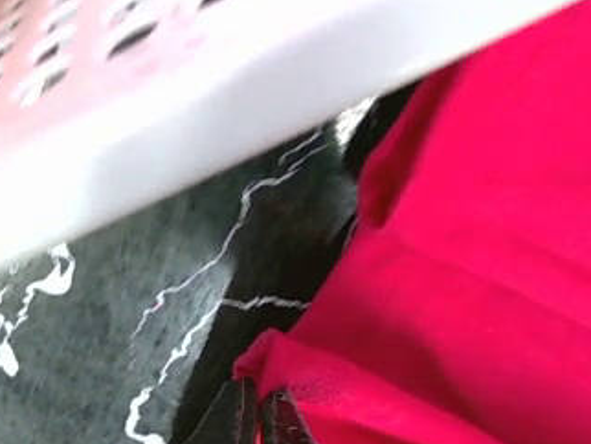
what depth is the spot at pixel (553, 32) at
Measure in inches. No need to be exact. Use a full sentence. Relative to the camera, the spot at pixel (553, 32) sits at a depth of 6 in.
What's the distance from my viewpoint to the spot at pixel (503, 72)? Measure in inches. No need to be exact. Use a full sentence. From where the picture was taken, the spot at pixel (503, 72) is about 6 in away.
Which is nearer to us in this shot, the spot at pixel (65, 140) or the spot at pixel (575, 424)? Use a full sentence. From the camera's viewpoint, the closer of the spot at pixel (65, 140) and the spot at pixel (575, 424) is the spot at pixel (65, 140).
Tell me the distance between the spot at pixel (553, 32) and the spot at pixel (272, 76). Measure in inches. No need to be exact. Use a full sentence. The real-world distance between the spot at pixel (553, 32) and the spot at pixel (272, 76) is approximately 4 in.
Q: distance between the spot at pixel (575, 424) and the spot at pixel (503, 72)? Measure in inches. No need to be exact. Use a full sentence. From the spot at pixel (575, 424) to the spot at pixel (503, 72) it is 4 in.
